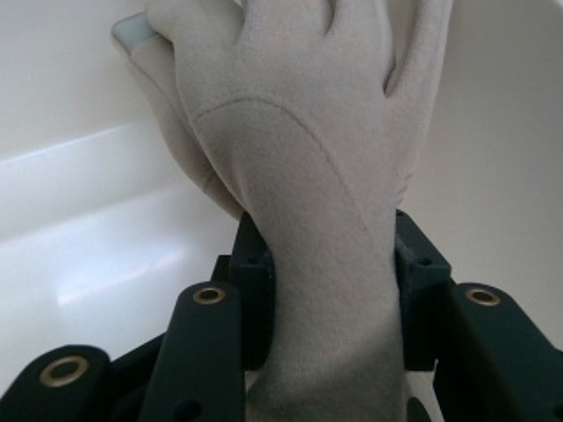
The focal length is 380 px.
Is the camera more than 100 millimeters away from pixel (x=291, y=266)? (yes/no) no
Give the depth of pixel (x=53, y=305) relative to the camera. approximately 206 millimeters
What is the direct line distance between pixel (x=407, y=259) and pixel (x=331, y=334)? approximately 22 millimeters
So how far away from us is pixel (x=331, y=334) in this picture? approximately 77 millimeters
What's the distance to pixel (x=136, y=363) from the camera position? approximately 67 millimeters
